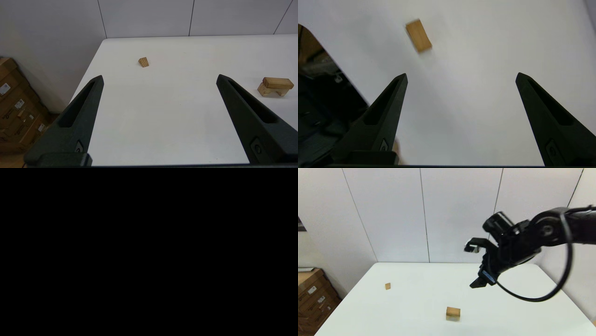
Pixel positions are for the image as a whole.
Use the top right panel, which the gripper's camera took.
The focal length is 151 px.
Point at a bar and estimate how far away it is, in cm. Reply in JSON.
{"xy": [418, 35], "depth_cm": 32.2}
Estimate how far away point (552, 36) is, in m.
0.411
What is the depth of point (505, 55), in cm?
40.1
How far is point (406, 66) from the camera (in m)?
0.372
